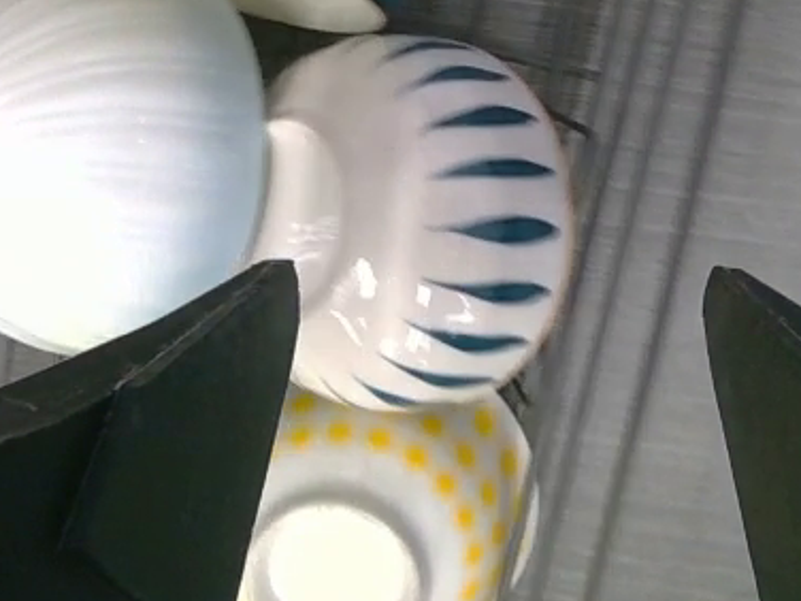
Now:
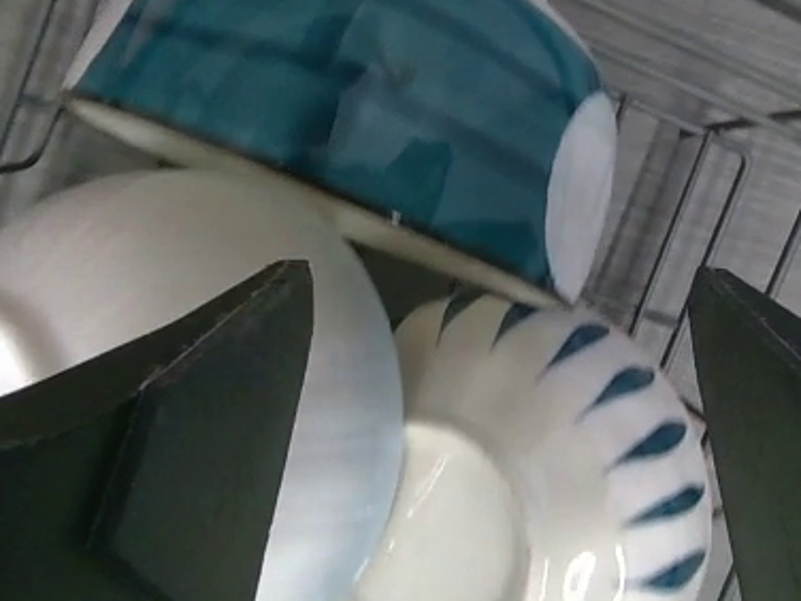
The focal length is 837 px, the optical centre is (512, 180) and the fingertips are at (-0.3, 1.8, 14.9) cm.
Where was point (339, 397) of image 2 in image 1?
[190, 87]
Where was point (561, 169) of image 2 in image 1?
out of view
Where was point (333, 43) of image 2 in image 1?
out of view
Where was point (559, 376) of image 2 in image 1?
[388, 68]
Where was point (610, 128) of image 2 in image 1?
out of view
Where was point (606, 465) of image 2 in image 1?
[418, 128]
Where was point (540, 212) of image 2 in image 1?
out of view
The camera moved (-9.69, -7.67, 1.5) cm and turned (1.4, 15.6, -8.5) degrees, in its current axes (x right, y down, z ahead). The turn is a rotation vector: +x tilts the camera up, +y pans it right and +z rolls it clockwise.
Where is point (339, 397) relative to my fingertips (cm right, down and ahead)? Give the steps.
Match in image 1: (190, 87)
Lens distortion: small
Without the rotation = (190, 87) rotated by (-1.4, -15.6, 8.5) degrees = (-88, 22)
Shift in x = -88 − 339 = -427 px
Pixels from centre = -88 − 512 = -600 px
Depth = (focal length × move right − pixels from centre × move ahead) ÷ shift = (837 × (-9.69) − (-600) × 1.5) ÷ (-427) = (-8110.53 − (-900)) ÷ (-427) = -7210.53 ÷ (-427) = 16.9 cm
Right of the camera = (x − centre x) × depth ÷ focal length = (339 − 512) × 16.9 ÷ 837 = -3.5 cm
Down from the camera = (y − centre y) × depth ÷ focal length = (397 − 180) × 16.9 ÷ 837 = 4.4 cm
Offset = (right, down, depth) − fingertips = (-3.5, 4.4, 16.9) − (-0.3, 1.8, 14.9) = (-3.2, 2.6, 2.0) cm
Between the fingers? no
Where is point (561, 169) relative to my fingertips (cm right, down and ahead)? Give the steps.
Match in image 1: out of view, so can't triangulate
Depth by eye ≈ 15.1 cm
Right of the camera = (x − centre x) × depth ÷ focal length = (561 − 512) × 15.1 ÷ 837 = 0.9 cm
Down from the camera = (y − centre y) × depth ÷ focal length = (169 − 180) × 15.1 ÷ 837 = -0.2 cm
Offset = (right, down, depth) − fingertips = (0.9, -0.2, 15.1) − (-0.3, 1.8, 14.9) = (1.2, -2.0, 0.2) cm
Between the fingers? no
